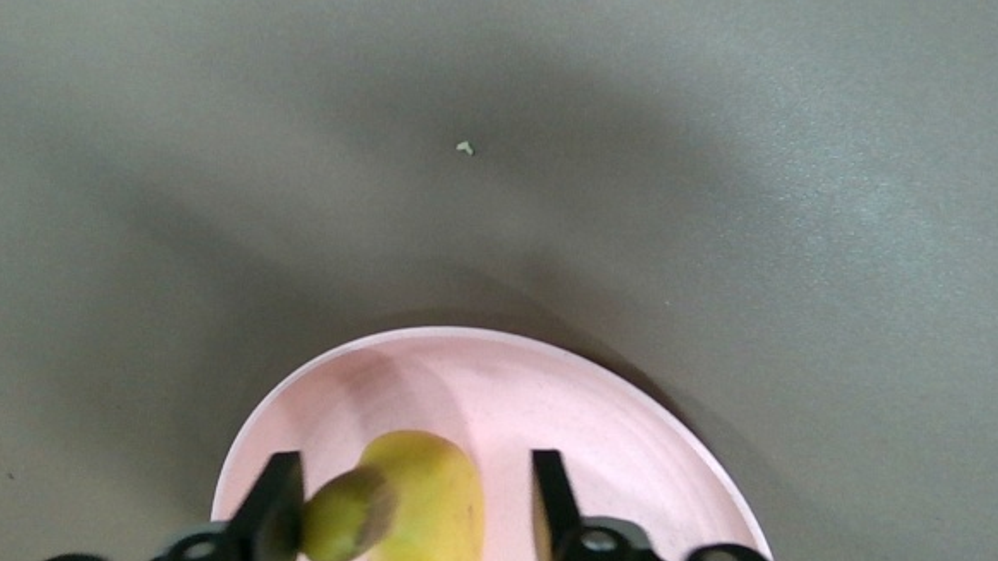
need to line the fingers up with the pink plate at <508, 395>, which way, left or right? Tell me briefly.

right

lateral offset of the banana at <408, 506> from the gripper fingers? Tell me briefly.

Probably 3 mm to the left.

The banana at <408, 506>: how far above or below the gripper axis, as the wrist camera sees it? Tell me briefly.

13 mm down in the wrist view.

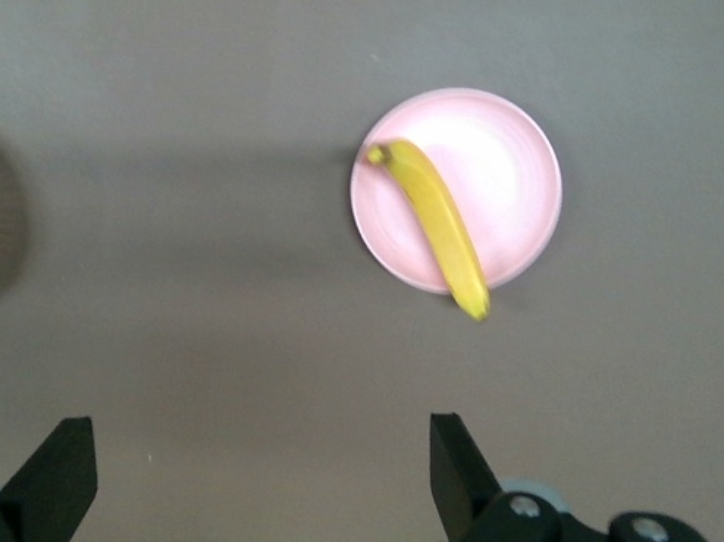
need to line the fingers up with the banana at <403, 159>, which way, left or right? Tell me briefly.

right

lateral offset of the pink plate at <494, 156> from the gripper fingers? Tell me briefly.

Probably 202 mm to the right.

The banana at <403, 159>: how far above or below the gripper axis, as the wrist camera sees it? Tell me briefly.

70 mm up in the wrist view.

